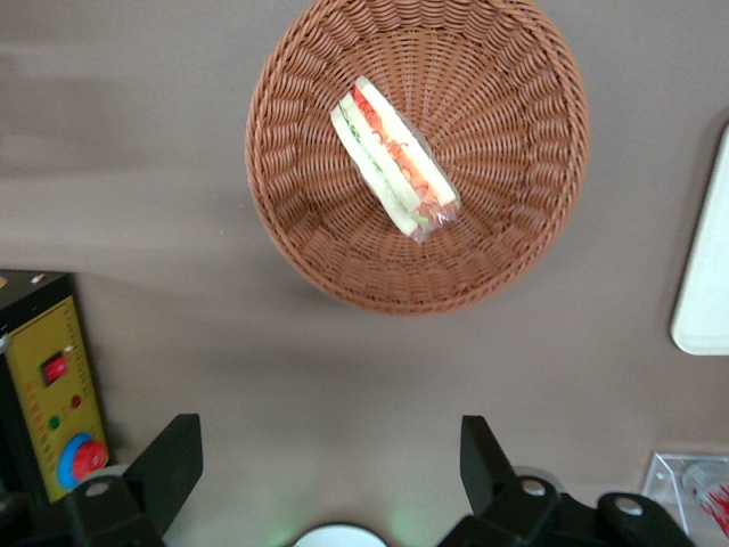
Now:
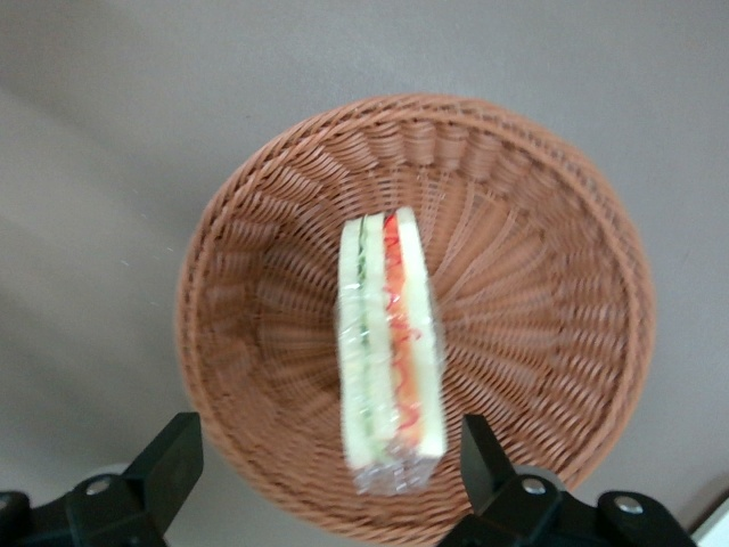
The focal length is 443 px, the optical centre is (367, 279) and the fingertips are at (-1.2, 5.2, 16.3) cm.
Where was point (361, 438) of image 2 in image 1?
[404, 217]
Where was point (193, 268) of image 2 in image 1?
[260, 198]
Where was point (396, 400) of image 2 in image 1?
[413, 185]
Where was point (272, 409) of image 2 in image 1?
[364, 263]
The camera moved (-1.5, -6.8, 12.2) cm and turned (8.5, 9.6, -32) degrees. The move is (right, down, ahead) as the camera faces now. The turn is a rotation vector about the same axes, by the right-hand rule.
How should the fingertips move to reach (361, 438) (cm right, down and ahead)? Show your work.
Same point in image 1: (404, 217)
Lens distortion: small
With the camera's turn undone = (404, 217) rotated by (-8.5, -9.6, 32) degrees = (342, 289)
Disparity in y = 289 - 438 = -149 px
Pixels from centre = 289 - 279 = 10 px
Depth = (focal length · move down - pixels from centre · move ahead) / disparity = (443 · (-6.8) - 10 · 12.2) / (-149) = (-3012.4 - 122) / (-149) = -3134.4 / (-149) = 21.0 cm
Right of the camera = (x - centre x) · depth / focal length = (361 - 367) · 21.0 / 443 = -0.3 cm
Down from the camera = (y - centre y) · depth / focal length = (438 - 279) · 21.0 / 443 = 7.5 cm
From the fingertips = (right, down, depth) - fingertips = (-0.3, 7.5, 21.0) - (-1.2, 5.2, 16.3) = (0.9, 2.3, 4.7) cm
Between the fingers? no
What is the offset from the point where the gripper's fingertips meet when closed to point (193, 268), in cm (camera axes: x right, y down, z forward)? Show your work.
Same point in image 1: (260, 198)
Lens distortion: small
With the camera's turn undone = (260, 198) rotated by (-8.5, -9.6, 32) degrees = (229, 194)
Disparity in y = 194 - 268 = -74 px
Pixels from centre = 194 - 279 = -85 px
Depth = (focal length · move down - pixels from centre · move ahead) / disparity = (443 · (-6.8) - (-85) · 12.2) / (-74) = (-3012.4 - (-1037)) / (-74) = -1975.4 / (-74) = 26.7 cm
Right of the camera = (x - centre x) · depth / focal length = (193 - 367) · 26.7 / 443 = -10.5 cm
Down from the camera = (y - centre y) · depth / focal length = (268 - 279) · 26.7 / 443 = -0.7 cm
From the fingertips = (right, down, depth) - fingertips = (-10.5, -0.7, 26.7) - (-1.2, 5.2, 16.3) = (-9.3, -5.9, 10.4) cm
Between the fingers? no
